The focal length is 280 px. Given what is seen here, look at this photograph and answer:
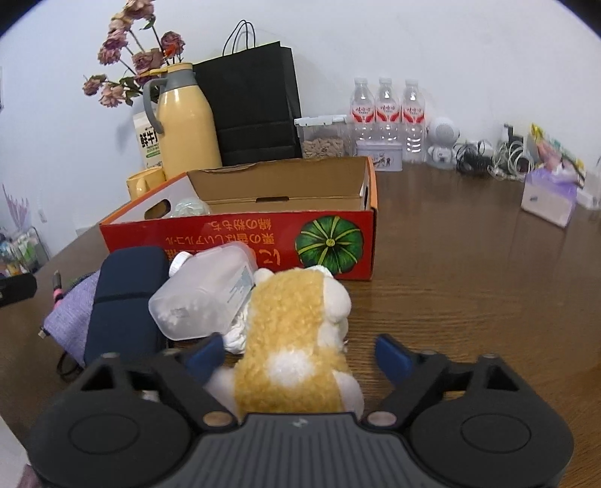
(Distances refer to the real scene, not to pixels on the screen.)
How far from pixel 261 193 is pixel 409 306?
0.327m

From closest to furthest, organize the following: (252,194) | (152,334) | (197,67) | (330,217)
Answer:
(152,334) < (330,217) < (252,194) < (197,67)

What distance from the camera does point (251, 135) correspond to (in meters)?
0.604

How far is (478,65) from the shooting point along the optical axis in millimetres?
456

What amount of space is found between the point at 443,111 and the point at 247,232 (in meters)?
0.641

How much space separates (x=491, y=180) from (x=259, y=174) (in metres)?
0.507

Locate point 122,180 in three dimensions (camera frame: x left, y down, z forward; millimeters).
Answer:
(685, -347, 868)

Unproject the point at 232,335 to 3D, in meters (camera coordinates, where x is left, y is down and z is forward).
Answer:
(0.047, 0.044, 0.183)

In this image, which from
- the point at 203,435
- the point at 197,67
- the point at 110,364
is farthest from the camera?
the point at 197,67

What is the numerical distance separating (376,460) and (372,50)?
766 millimetres

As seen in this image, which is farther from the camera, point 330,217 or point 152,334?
point 330,217

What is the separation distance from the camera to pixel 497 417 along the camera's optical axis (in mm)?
48

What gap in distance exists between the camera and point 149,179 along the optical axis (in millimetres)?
523

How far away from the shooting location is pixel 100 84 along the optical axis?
50.3 cm

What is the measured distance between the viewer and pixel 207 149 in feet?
1.788

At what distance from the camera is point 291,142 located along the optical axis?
59.5cm

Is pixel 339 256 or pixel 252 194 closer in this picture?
pixel 339 256

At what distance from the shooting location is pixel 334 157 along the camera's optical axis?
15.64 inches

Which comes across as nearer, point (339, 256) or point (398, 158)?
point (339, 256)

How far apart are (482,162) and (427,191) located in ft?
0.841

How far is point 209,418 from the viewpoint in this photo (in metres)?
0.055

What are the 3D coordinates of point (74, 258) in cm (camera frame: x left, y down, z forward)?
(41.8, -2.3, 38.7)

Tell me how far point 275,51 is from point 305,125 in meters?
0.194
